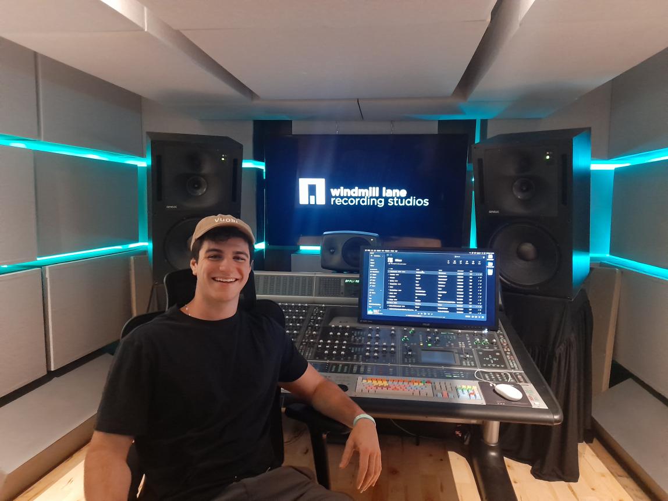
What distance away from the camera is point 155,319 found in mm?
1138

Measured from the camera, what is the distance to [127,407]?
98 cm

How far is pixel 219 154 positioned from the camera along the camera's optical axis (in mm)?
1973

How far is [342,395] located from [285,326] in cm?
55

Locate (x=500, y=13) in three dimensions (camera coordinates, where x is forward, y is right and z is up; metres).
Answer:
(1.51, 0.60, 0.86)

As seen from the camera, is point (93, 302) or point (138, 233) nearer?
point (93, 302)

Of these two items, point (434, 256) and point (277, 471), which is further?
point (434, 256)

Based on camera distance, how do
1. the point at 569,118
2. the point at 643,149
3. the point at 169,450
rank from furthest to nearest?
1. the point at 569,118
2. the point at 643,149
3. the point at 169,450

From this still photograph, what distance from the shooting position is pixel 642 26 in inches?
51.6

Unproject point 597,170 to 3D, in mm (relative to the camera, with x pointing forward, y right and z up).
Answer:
(2414, 1527, 466)

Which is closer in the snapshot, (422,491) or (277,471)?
(277,471)

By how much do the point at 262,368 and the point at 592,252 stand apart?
216 centimetres

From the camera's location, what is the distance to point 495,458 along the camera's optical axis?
61.7 inches

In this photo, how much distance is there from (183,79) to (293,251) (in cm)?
123

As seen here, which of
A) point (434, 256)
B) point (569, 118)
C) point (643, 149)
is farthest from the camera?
point (569, 118)

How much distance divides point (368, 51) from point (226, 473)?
4.80ft

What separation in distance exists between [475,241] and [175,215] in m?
1.78

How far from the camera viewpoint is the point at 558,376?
1.80 meters

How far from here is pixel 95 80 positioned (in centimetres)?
234

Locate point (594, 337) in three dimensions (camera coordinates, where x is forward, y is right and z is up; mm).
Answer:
(2252, 1412, -472)

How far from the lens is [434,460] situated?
202cm

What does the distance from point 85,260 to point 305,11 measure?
70.5 inches

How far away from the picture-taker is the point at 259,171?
8.93 ft
